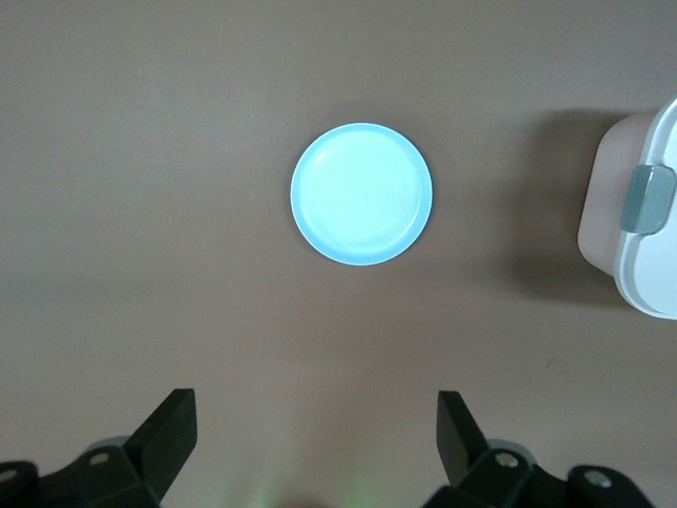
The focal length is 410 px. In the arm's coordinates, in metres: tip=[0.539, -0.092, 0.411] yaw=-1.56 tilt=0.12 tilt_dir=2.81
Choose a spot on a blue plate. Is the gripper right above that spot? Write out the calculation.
Blue plate: pixel (361, 182)
Spot straight below the gripper: (346, 243)
Error right in the image ≈ 0.022 m
Error up in the image ≈ 0.082 m
Image right, in the arm's axes = (cos(yaw), sin(yaw)) = (cos(-1.56), sin(-1.56)) = (0.011, -1.000)
Image up, in the arm's axes = (-sin(yaw), cos(yaw)) = (1.000, 0.011)
Move = error right × image right + error up × image up = 0.022 × (0.011, -1.000) + 0.082 × (1.000, 0.011) = (0.082, -0.021) m
Target = tip + move = (0.539, -0.092) + (0.082, -0.021) = (0.621, -0.113) m
Length of the move = √(0.082² + (-0.021)²) = 0.085 m
Lined up (within 0.02 m)? 0.085 ≥ 0.02, so no
